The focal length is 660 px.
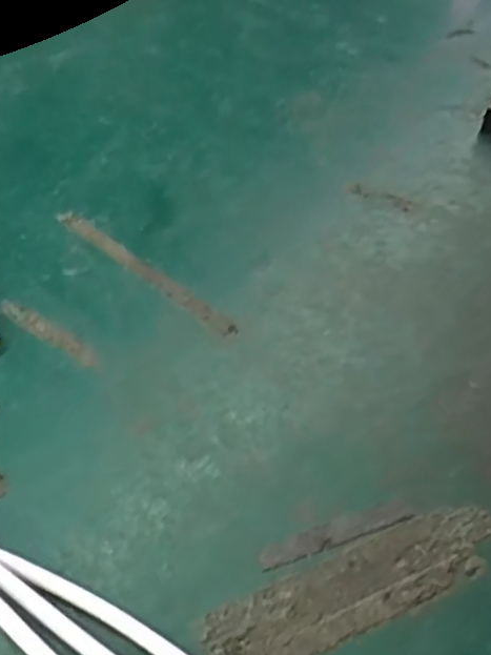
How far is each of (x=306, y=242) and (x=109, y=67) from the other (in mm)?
233

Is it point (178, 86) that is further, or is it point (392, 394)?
point (178, 86)

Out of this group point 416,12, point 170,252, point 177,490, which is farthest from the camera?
point 416,12

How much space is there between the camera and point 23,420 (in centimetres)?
29.8

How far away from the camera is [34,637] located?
0.748 feet

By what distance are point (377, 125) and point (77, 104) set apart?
209mm

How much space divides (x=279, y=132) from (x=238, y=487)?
25.7cm

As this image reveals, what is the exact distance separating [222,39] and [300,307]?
0.953 ft

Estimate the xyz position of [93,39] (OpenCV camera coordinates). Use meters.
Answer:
(-0.120, -0.227, 0.520)

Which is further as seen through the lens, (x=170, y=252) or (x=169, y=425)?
(x=170, y=252)

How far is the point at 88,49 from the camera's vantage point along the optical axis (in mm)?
512

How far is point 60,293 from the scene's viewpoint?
34.7 centimetres

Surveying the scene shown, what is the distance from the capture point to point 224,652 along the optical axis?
0.23 m

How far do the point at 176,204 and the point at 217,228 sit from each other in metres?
0.03

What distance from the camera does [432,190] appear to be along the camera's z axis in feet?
1.31

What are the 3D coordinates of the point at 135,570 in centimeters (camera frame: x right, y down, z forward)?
(-4.2, 9.2, 25.3)

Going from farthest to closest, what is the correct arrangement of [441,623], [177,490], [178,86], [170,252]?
[178,86] → [170,252] → [177,490] → [441,623]

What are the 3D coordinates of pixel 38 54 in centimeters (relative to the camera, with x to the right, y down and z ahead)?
(-16.0, -21.1, 51.0)

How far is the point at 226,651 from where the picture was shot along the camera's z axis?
234 millimetres

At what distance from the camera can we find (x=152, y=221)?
1.252ft

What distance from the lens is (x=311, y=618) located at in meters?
0.24

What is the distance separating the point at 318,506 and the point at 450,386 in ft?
0.29
